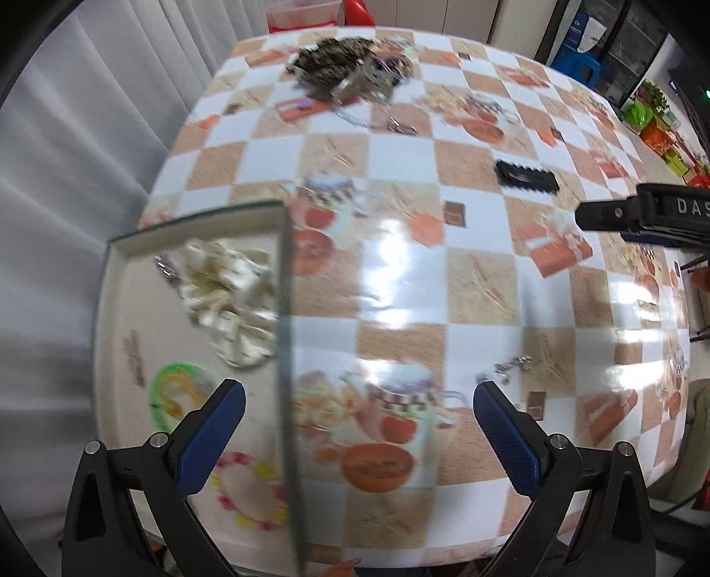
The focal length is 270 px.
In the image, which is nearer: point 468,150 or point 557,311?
point 557,311

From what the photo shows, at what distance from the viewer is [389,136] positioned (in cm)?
24.2

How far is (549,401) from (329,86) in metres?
0.414

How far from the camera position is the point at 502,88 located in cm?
26.9

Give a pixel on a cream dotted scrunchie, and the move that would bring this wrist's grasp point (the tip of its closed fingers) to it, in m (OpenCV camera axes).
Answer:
(230, 293), offset (-0.086, -0.041, 0.042)

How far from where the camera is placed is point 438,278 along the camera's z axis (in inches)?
8.13

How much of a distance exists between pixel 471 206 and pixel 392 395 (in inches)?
6.90

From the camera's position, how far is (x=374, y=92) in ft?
0.850

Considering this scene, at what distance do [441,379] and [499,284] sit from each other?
9.2cm

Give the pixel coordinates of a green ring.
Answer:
(177, 395)

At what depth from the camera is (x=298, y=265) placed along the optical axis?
213mm

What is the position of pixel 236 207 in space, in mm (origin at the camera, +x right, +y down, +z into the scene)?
(-95, -75, 191)

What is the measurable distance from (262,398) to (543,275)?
0.839 ft

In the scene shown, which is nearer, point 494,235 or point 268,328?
point 268,328

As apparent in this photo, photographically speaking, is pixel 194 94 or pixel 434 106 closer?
pixel 434 106

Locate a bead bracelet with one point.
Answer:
(249,492)

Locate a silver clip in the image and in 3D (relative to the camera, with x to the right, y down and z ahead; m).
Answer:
(165,269), at (-0.182, -0.032, 0.213)

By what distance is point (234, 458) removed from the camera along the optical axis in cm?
17.2

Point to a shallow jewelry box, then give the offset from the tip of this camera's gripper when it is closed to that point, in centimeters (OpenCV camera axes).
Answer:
[200, 221], offset (-13.3, -10.3, 6.8)

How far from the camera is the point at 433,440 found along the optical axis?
17.6 centimetres

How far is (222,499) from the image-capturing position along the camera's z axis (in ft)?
0.533

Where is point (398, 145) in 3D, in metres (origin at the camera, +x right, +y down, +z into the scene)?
(0.041, -0.156, 0.239)
